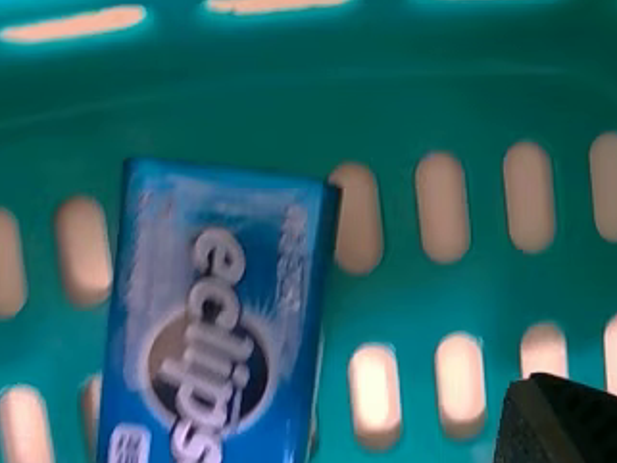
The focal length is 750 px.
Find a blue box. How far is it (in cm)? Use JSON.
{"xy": [223, 256], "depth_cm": 13.3}
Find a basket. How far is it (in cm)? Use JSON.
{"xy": [594, 102], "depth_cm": 15.2}
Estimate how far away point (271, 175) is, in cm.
13.3
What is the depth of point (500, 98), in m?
0.152
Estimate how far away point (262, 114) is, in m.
0.152
